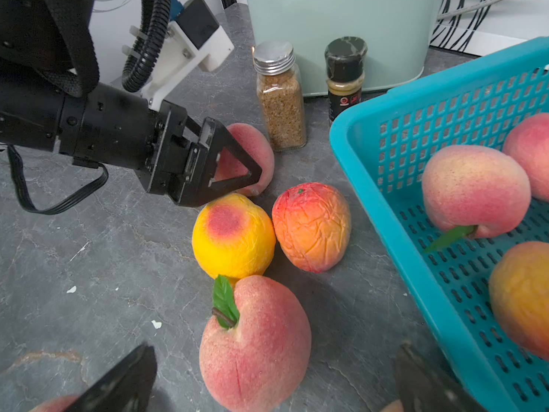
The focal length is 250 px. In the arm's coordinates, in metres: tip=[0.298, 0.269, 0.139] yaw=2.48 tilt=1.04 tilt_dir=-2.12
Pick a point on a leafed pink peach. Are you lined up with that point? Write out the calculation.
Leafed pink peach: pixel (254, 344)
Where the gripper would land, going straight down: (299, 341)
Error right in the image ≈ -0.027 m
Error up in the image ≈ -0.002 m
Image right, in the arm's axes = (cos(yaw), sin(yaw)) = (cos(2.48), sin(2.48)) = (-0.789, 0.614)
Image up, in the arm's axes = (-sin(yaw), cos(yaw)) = (-0.614, -0.789)
Move = error right · image right + error up · image up = -0.027 · (-0.789, 0.614) + (-0.002) · (-0.614, -0.789) = (0.023, -0.015) m
Goal = tip + move = (0.298, 0.269) + (0.023, -0.015) = (0.321, 0.254) m
Length of the move = √(0.023² + (-0.015)²) = 0.027 m
Lined up (within 0.02 m)? 0.027 ≥ 0.02, so no
